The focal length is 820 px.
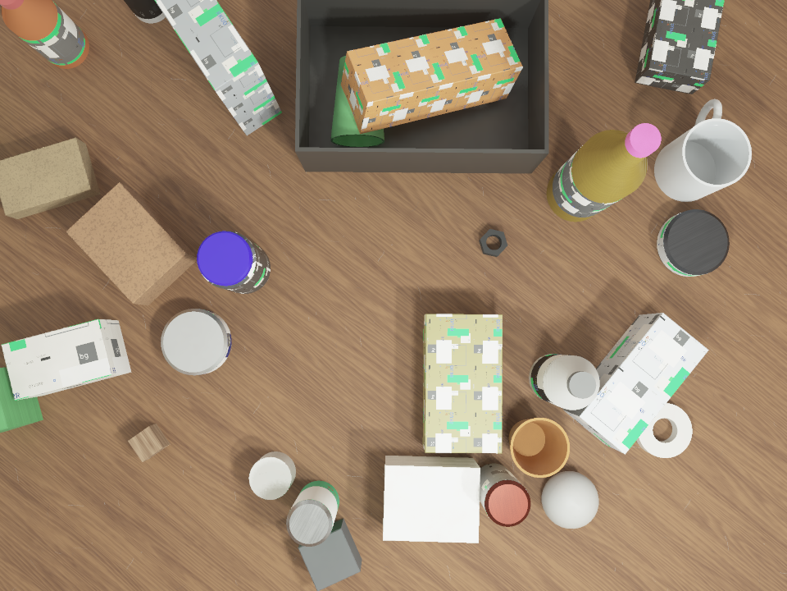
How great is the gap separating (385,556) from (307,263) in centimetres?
39.3

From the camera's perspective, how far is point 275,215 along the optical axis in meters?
1.09

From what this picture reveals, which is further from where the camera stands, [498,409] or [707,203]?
[707,203]

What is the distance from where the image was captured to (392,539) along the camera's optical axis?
98.4 centimetres

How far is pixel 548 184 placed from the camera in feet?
3.56

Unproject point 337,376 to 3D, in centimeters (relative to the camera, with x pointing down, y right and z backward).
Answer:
(10.6, -7.4, -107.8)

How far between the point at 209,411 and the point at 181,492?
0.11 m

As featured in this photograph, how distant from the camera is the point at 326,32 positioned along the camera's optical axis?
1098 millimetres

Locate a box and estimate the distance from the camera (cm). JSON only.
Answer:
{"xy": [639, 379], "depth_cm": 98.4}

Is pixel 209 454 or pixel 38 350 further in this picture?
pixel 209 454

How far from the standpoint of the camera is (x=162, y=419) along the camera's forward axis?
1.07m

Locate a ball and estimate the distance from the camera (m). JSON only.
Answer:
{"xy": [570, 500], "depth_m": 1.002}

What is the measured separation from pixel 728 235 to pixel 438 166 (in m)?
0.38

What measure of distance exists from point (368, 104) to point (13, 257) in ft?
1.70

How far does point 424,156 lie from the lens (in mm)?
994

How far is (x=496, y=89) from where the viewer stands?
1.04 m

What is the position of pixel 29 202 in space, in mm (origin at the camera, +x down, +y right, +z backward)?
(-119, -464, -1051)

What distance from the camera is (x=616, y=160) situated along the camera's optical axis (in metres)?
0.85
